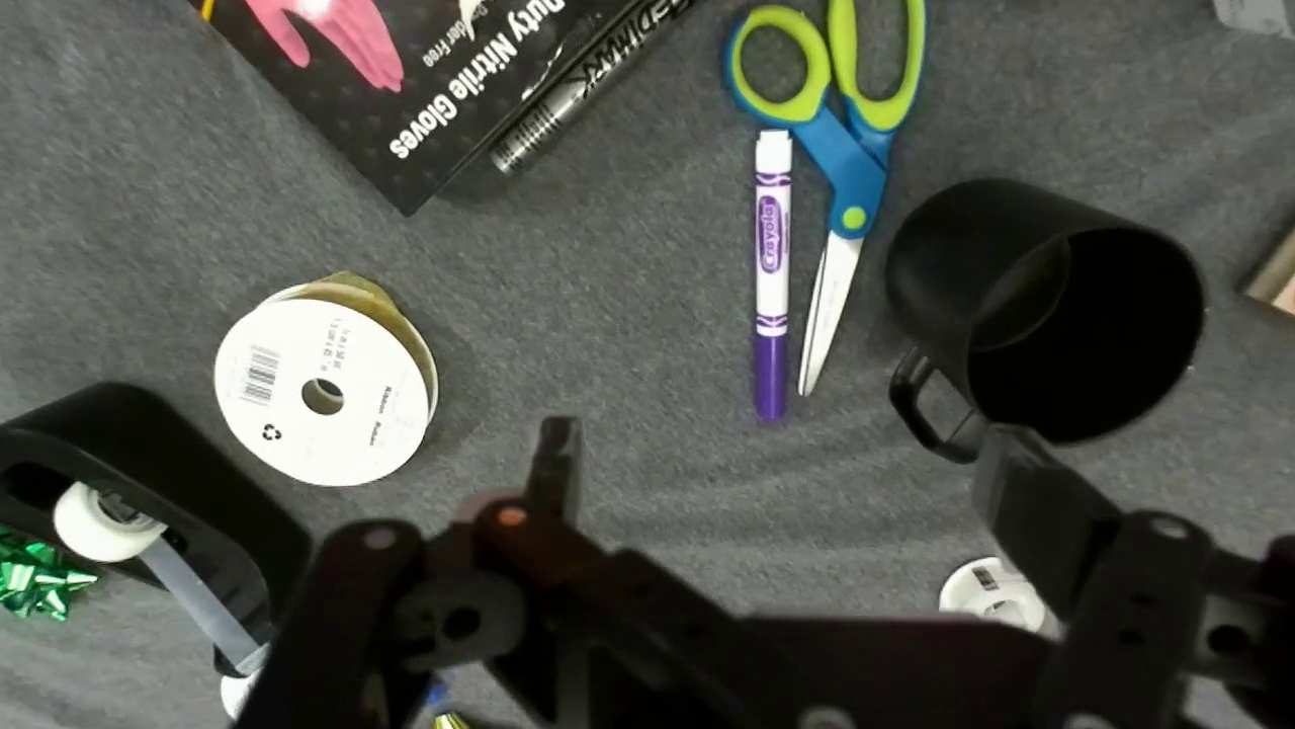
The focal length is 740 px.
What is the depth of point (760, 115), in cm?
30.9
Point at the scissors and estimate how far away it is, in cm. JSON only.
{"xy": [847, 150], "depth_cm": 31.5}
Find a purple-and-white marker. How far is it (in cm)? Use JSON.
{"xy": [775, 140], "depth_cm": 31.4}
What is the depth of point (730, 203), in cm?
34.0
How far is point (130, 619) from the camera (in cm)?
43.8
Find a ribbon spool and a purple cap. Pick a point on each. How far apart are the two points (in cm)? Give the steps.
Ribbon spool: pixel (326, 366), depth: about 34.8 cm
Purple cap: pixel (771, 345), depth: about 36.0 cm
Gap in the image plane: about 21.1 cm
Depth gap = 36.0 - 34.8 = 1.2 cm
Distance = sqrt(gap in the image plane^2 + depth gap^2) = sqrt(21.1^2 + 1.2^2) = 21.1 cm
